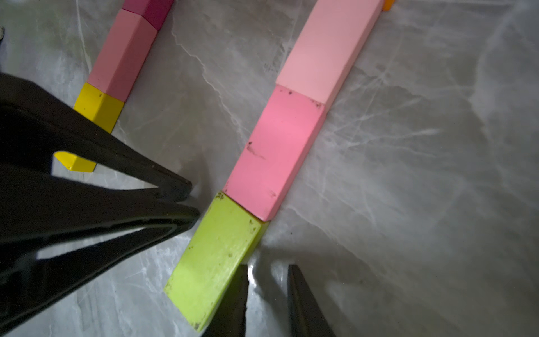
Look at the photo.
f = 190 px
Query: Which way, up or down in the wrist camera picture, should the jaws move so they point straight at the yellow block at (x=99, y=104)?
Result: up
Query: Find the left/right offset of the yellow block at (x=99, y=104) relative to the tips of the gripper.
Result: left: 0.126 metres
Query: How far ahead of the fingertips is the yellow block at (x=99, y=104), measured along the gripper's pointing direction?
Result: ~0.082 metres
